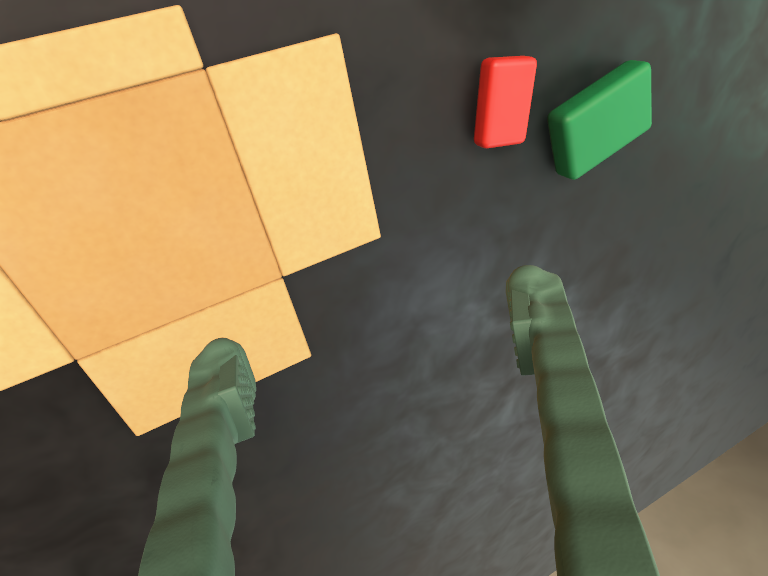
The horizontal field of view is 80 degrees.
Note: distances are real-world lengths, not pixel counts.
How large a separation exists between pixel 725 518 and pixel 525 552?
2448 mm

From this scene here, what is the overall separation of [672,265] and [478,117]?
1.241ft

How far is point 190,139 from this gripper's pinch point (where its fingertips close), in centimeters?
17.1

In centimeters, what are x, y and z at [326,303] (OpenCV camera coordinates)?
(-4.5, 1.2, 36.2)

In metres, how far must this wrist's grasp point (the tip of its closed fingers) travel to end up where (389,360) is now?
0.256

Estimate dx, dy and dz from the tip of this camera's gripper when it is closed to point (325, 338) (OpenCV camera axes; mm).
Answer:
(-46, 25, 205)

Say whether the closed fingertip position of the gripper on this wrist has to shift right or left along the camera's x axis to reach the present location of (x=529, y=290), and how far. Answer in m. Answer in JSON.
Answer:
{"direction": "right", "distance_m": 0.050}

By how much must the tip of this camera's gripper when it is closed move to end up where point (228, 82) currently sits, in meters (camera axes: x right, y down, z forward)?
(-0.084, -0.130, 0.083)

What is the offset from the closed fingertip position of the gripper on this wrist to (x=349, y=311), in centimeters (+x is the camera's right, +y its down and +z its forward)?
(-2.6, 0.3, 20.3)

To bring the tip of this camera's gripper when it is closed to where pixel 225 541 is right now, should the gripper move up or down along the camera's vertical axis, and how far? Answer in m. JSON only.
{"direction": "down", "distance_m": 0.033}

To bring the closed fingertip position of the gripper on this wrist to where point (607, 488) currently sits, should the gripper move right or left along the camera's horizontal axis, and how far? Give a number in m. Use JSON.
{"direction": "right", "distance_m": 0.037}

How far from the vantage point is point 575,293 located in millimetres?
502

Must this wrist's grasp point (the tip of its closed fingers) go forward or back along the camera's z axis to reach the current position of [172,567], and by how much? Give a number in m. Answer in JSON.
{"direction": "back", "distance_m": 0.095}

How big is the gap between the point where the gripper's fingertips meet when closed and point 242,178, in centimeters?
16.3

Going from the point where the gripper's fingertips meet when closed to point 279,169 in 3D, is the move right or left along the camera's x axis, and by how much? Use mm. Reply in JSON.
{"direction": "left", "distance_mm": 64}

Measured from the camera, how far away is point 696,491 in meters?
2.619

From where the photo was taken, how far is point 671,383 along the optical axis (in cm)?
73.3

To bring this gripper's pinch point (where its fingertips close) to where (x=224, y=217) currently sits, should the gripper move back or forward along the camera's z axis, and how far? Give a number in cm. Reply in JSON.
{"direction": "forward", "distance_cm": 11.8}

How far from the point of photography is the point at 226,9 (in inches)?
9.56
